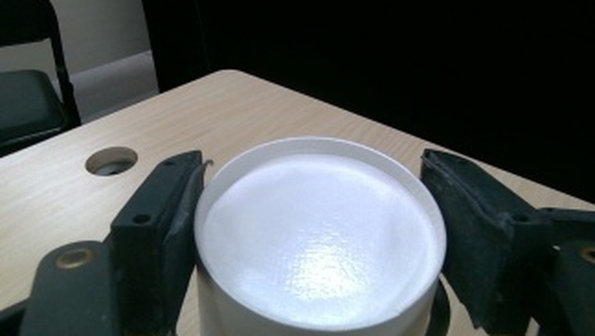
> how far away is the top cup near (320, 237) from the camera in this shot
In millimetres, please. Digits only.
87
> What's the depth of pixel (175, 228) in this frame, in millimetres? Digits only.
77
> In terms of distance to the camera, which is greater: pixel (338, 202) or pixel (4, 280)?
pixel (4, 280)
